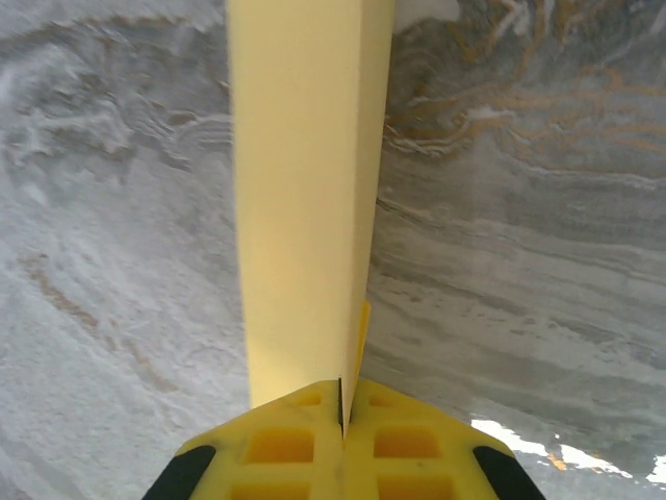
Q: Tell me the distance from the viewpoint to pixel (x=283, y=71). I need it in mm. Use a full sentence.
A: The camera depth at pixel (x=283, y=71) is 132 mm.
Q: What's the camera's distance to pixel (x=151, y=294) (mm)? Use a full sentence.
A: Pixel (x=151, y=294) lies at roughly 169 mm from the camera.
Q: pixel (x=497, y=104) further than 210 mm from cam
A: no
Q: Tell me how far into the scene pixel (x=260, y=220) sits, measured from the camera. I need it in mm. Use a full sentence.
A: Pixel (x=260, y=220) sits 141 mm from the camera.
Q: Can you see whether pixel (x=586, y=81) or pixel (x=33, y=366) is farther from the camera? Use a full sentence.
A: Between pixel (x=586, y=81) and pixel (x=33, y=366), the more distant from the lens is pixel (x=33, y=366).
